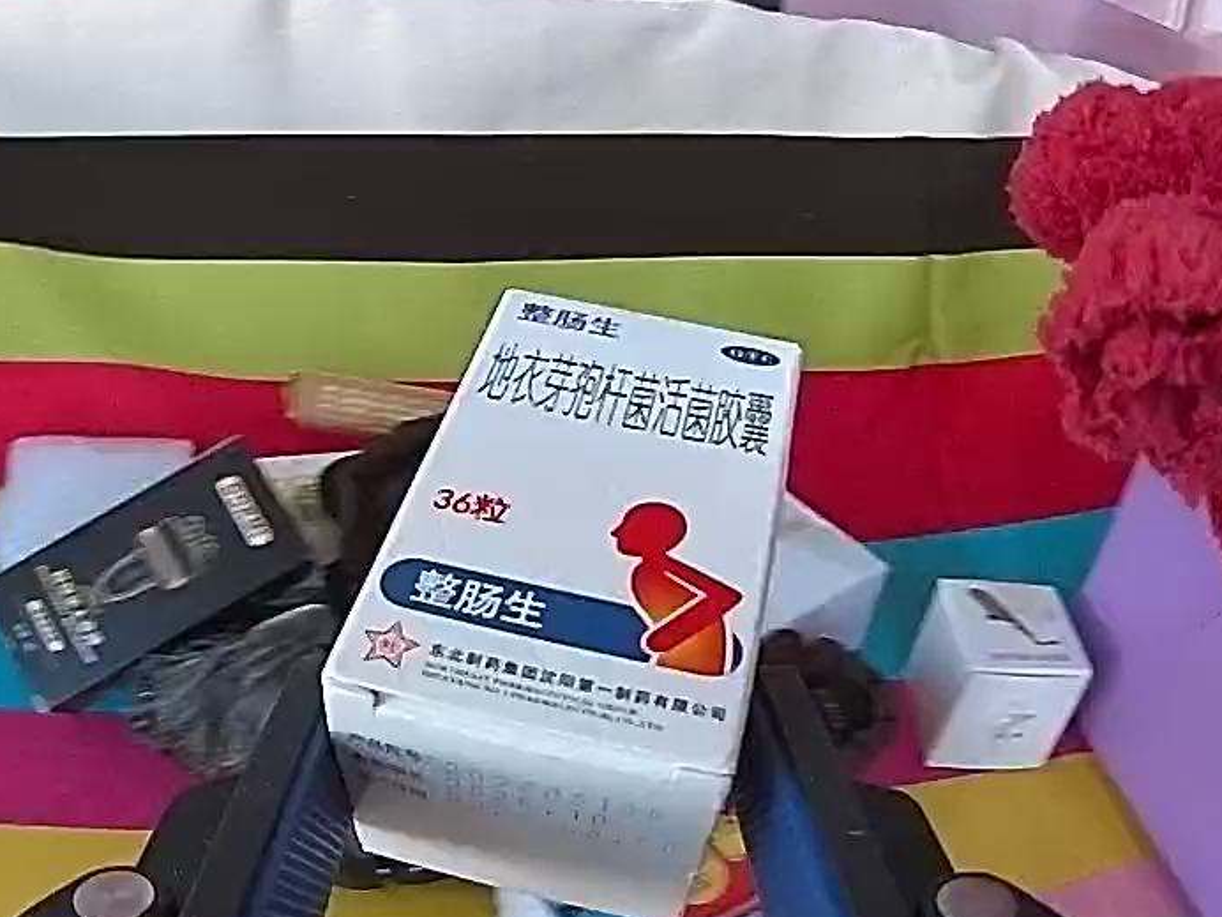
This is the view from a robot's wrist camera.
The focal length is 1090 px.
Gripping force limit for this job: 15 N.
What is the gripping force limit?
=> 15 N
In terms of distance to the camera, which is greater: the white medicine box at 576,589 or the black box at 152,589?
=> the black box
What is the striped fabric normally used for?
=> covering a surface
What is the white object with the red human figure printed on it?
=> box
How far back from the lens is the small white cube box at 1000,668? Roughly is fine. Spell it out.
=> eleven inches
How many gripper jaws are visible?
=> two
